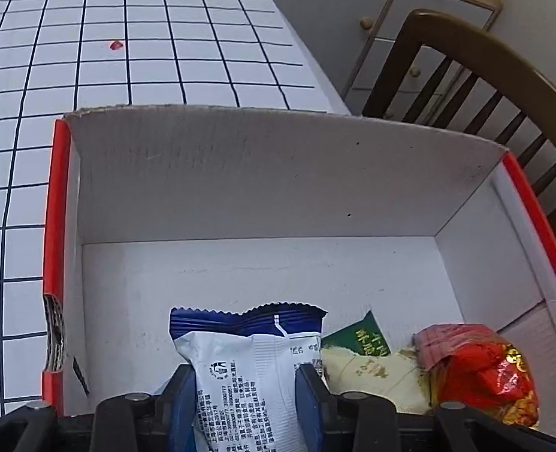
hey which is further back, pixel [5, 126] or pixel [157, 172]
Pixel [5, 126]

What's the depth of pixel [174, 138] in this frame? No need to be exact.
22 centimeters

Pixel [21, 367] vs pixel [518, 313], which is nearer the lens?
Pixel [21, 367]

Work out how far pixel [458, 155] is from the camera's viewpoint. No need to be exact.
28 centimeters

